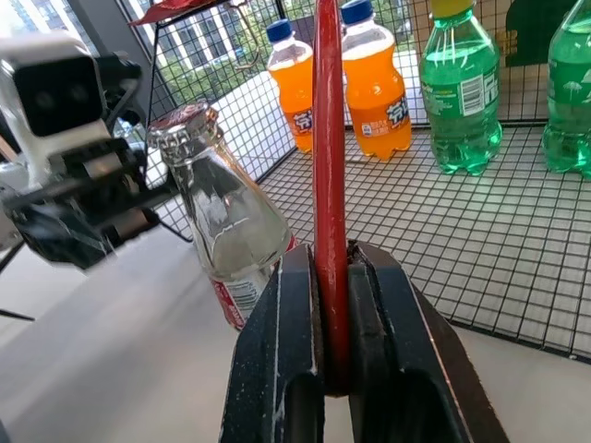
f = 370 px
Query: Do you think pixel [393, 206] or the flat red handle at [330, 212] is closer to the camera?
Result: the flat red handle at [330, 212]
Query: What's the depth to pixel [387, 197]?
Result: 34.5 cm
Query: How far is the flat red handle at [330, 212] away from pixel [383, 185]?
Result: 29.5 cm
Query: Please tell me the depth of pixel [40, 228] as seen from the camera.
Result: 17.2 cm
Query: Work out how far pixel [354, 58] is from the camera's viewpoint.
Result: 34.7 cm
Query: I'd like to know the distance between pixel [387, 197] and pixel [354, 58].
Result: 13.6 cm
Query: Estimate the distance between the camera and pixel [349, 99].
Result: 37.2 cm
Query: Check whether the distance from the camera to pixel [383, 185] exceeds 20 cm. Yes or no?
Result: yes
